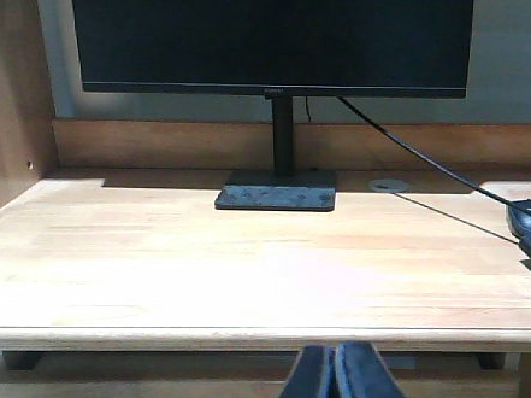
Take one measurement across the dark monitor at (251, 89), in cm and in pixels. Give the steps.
Physical size ~ 53.4 cm
Edge pixels: (83, 89), (465, 89)
Size in the image = 465 - 83 = 382 px
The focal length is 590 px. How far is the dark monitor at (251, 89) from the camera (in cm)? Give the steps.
Distance from the camera = focal length * physical size / size in the image = 590 * 53.4 / 382 = 82.5 cm
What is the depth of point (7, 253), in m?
0.705
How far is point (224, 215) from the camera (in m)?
0.833
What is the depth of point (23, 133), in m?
0.907
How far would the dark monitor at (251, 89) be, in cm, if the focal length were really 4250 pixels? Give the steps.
Distance from the camera = focal length * physical size / size in the image = 4250 * 53.4 / 382 = 594.1 cm
